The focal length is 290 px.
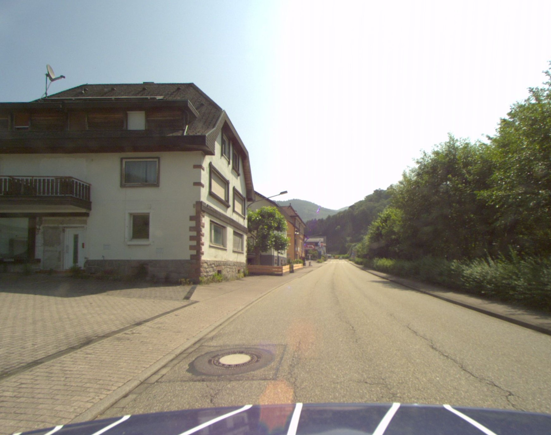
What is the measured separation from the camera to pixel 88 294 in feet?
33.8

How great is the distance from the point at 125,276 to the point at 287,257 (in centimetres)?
2921

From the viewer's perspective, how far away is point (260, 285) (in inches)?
662

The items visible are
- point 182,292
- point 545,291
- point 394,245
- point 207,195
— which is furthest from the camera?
point 394,245

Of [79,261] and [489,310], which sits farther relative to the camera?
[79,261]

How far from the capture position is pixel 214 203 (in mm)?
16150

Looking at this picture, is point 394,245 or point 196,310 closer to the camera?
point 196,310

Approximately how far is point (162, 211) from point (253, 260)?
18754 millimetres

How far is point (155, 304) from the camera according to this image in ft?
30.5

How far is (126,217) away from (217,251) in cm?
467

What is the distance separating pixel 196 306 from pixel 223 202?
8.84 m

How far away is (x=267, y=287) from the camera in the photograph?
1614 centimetres

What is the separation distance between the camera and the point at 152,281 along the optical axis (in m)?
13.8

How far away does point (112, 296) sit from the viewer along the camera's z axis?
33.2ft

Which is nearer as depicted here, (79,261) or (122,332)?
(122,332)

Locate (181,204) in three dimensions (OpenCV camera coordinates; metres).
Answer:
(-4.37, -0.55, 14.38)

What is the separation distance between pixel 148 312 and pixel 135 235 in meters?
11.2

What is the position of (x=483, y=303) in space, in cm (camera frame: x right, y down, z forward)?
(794, 320, 991)

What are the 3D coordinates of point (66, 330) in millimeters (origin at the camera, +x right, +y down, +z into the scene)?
(-4361, 2399, 6164)

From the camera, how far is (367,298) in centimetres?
1167

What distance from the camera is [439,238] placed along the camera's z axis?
1971cm

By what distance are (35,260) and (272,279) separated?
1363 cm

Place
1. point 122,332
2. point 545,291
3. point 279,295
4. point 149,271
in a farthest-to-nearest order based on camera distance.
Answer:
point 149,271
point 279,295
point 545,291
point 122,332
